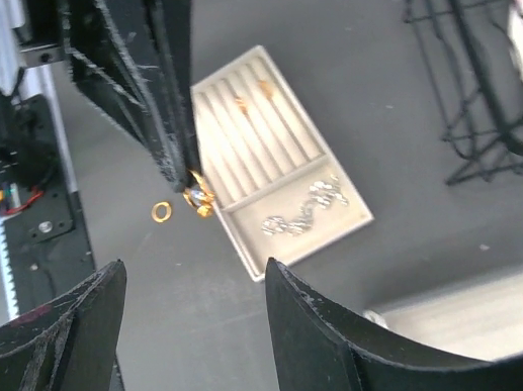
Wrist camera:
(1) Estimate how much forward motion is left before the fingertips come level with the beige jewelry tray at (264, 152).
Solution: roughly 25.3 cm
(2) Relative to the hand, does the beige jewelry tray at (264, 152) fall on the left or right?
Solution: right
